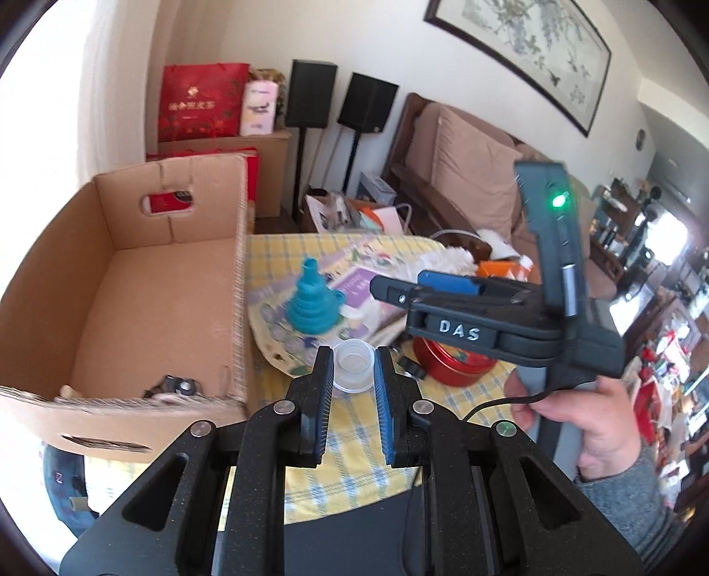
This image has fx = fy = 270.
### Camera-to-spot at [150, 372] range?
22 cm

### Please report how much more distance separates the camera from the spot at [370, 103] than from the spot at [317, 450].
74 cm

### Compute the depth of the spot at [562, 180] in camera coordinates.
9 cm

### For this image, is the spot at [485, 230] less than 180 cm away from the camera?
Yes

